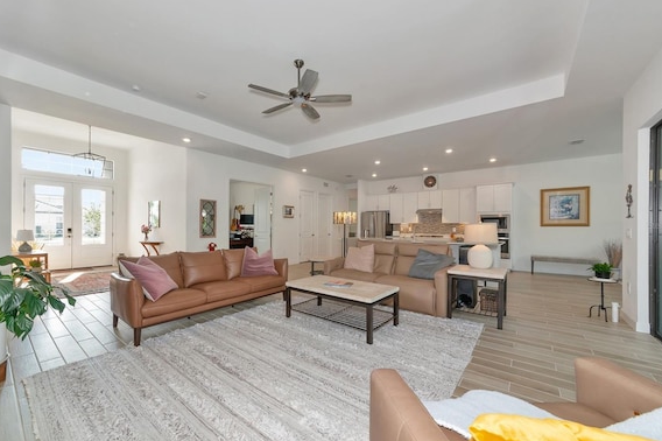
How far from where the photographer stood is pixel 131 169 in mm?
7657

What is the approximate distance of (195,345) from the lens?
2703 millimetres

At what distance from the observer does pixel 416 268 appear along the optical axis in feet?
13.9

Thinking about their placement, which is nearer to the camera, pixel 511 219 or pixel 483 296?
pixel 483 296

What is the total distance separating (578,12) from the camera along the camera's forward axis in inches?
98.9

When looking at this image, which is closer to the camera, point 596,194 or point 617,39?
point 617,39

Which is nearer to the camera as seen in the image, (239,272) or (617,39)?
(617,39)

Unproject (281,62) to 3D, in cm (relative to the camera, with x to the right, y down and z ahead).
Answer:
(-57, -177, 317)

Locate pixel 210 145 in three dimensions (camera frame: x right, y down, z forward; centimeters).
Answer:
(-242, -149, 548)

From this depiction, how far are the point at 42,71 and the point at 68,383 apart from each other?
3417 mm

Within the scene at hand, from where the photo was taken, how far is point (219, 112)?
4548 mm

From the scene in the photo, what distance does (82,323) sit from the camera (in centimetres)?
324

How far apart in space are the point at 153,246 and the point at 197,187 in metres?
1.87

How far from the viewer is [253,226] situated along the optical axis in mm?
8333

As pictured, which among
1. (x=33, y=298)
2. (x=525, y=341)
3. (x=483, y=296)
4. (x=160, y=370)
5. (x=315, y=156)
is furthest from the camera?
(x=315, y=156)

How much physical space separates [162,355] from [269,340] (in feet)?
3.27

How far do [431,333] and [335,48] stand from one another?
3.23m

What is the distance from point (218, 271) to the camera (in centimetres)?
391

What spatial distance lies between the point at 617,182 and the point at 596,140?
6.34ft

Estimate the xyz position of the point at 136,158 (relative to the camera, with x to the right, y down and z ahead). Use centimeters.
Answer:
(-532, -169, 740)

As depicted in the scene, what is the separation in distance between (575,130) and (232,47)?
5.42 metres

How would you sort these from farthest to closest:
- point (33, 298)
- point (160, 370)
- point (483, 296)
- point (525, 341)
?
point (483, 296) > point (525, 341) > point (160, 370) > point (33, 298)

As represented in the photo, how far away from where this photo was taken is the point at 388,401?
98 cm
